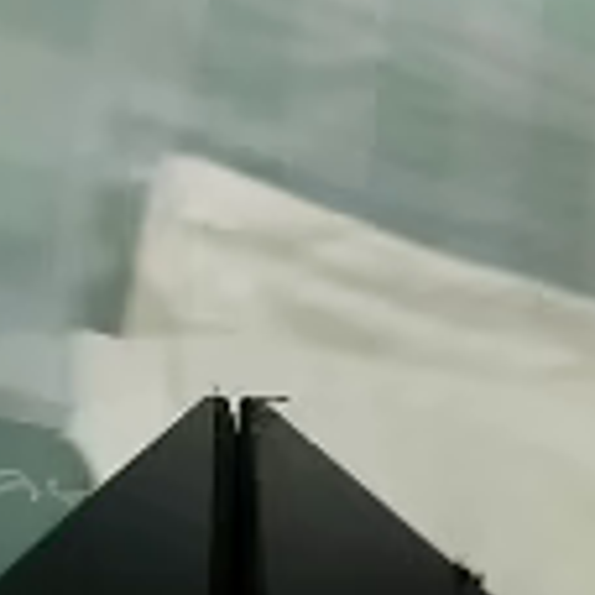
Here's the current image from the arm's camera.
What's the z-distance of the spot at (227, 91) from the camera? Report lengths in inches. 16.6 inches.
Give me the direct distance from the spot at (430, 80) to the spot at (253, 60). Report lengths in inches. 3.2 inches.
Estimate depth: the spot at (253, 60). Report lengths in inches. 16.9 inches.
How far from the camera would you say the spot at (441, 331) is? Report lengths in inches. 18.5 inches.
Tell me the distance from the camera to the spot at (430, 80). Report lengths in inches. 18.7 inches.
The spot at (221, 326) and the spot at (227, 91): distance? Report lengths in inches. 3.1 inches.
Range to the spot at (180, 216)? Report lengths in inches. 16.0 inches.
